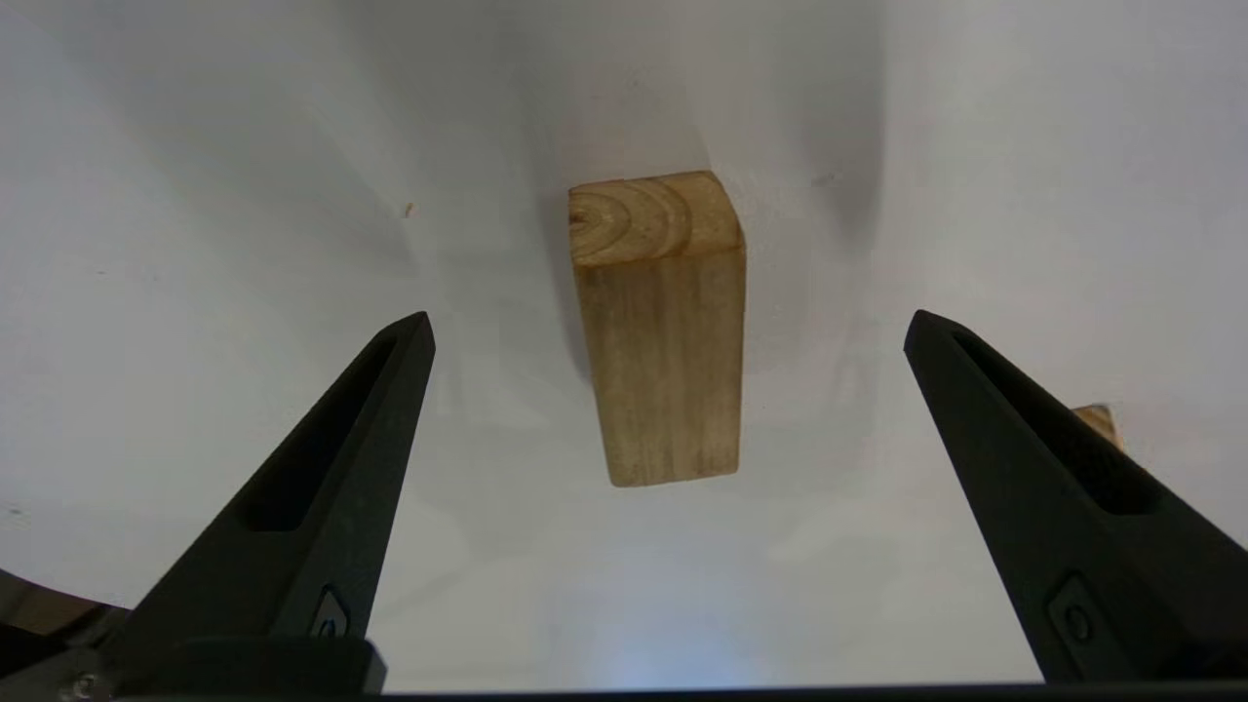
Seen from the camera, the arched block lies at a depth of 11.3 cm.
The span of the arched block along its longest direction is 6.4 cm.
The arched block is approximately 2.9 cm in width.
